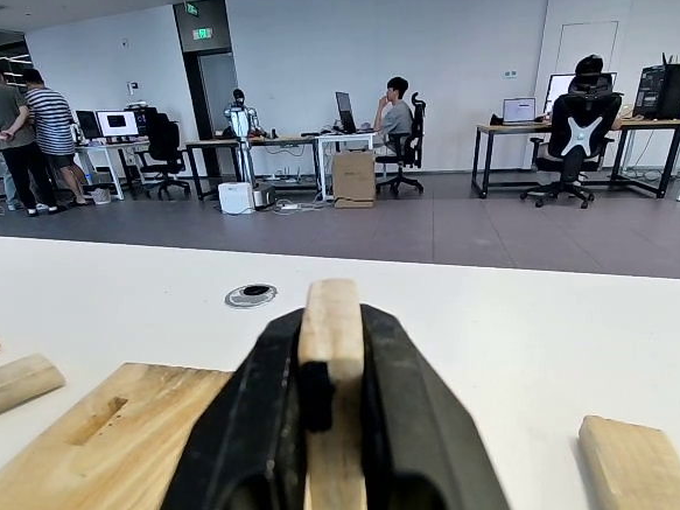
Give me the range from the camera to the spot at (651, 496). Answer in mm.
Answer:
132
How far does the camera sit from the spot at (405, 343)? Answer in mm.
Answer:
70
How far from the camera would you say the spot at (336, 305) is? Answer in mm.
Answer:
80
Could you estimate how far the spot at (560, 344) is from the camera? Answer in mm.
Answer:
248
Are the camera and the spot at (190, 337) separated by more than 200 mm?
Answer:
yes
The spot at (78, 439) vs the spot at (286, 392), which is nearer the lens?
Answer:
spot at (286, 392)
